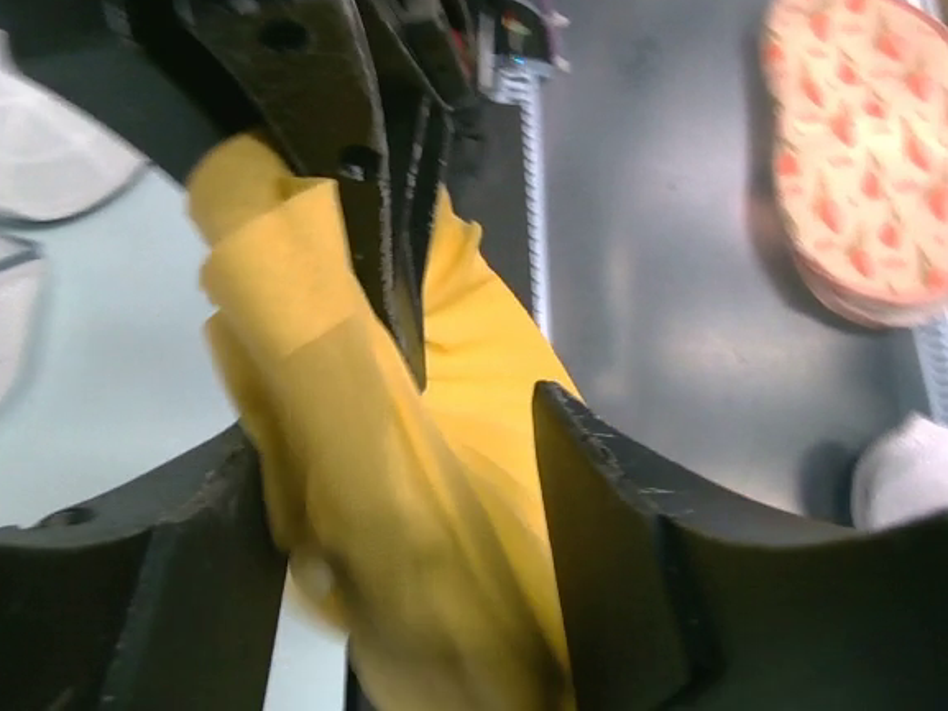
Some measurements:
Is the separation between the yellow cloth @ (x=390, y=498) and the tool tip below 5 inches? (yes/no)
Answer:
Yes.
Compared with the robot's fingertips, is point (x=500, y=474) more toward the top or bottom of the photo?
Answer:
Bottom.
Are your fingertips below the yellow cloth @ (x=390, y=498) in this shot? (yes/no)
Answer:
No.
